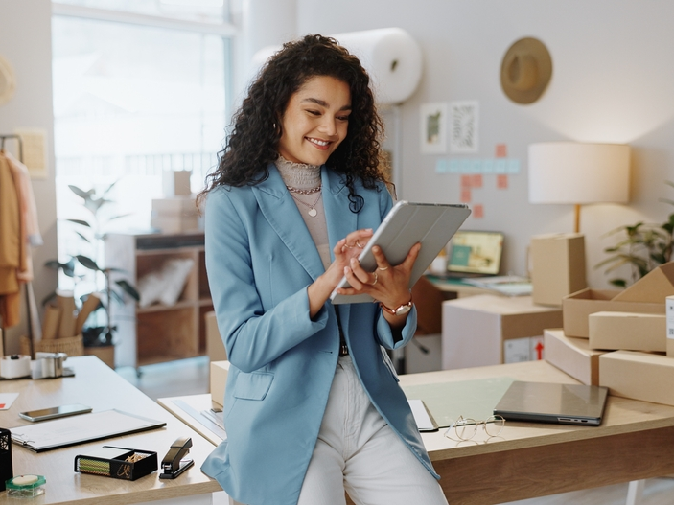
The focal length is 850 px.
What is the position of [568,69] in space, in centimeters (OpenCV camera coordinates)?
(126, -100, 462)

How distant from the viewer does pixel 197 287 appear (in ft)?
19.5

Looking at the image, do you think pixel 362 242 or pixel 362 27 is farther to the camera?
pixel 362 27

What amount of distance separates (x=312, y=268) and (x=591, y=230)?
10.7 feet

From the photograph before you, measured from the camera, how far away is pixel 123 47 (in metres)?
6.16

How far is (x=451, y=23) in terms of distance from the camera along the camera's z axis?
524 cm

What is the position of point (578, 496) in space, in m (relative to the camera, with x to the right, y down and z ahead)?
(0.97, 0.98, 3.37)

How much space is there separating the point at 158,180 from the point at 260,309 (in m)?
4.96

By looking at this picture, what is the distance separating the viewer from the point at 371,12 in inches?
226

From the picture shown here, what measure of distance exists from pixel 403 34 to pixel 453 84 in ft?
1.44

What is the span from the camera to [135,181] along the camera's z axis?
6328 millimetres

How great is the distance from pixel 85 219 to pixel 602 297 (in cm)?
399

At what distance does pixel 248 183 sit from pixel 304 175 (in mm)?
132

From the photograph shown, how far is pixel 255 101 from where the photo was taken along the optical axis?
1.73 metres

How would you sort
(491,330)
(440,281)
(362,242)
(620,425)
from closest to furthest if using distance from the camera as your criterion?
(362,242), (620,425), (491,330), (440,281)

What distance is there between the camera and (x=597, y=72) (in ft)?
14.7

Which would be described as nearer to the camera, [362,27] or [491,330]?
[491,330]

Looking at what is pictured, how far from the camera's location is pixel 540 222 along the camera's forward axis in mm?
4835

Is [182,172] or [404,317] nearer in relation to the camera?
[404,317]

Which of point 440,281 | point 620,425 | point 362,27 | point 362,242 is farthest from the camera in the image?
point 362,27

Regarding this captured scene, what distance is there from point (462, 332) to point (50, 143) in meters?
2.88

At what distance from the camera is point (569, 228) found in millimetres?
4676

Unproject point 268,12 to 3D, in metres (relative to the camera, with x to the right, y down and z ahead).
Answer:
(-0.46, -1.64, 5.80)
